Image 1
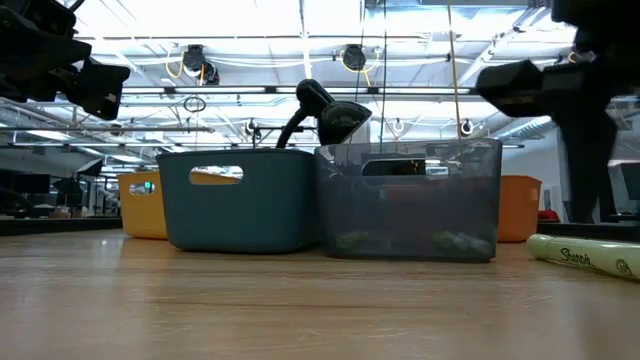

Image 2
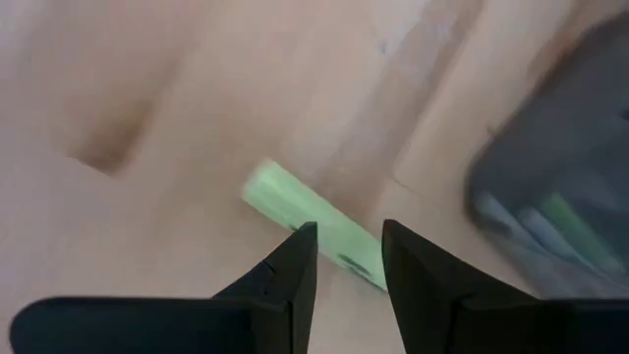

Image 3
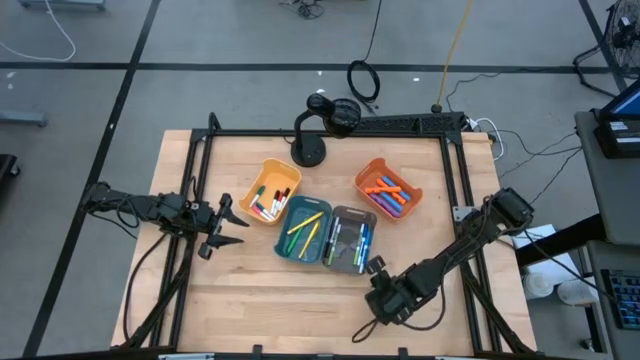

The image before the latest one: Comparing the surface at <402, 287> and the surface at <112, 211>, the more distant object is the surface at <112, 211>.
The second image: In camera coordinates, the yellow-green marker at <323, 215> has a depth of 5.1 inches.
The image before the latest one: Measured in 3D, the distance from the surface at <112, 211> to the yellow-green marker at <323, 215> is 3.2 inches.
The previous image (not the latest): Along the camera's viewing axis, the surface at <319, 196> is 5.3 inches out.
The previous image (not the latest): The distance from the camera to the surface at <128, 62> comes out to 4.5 inches.
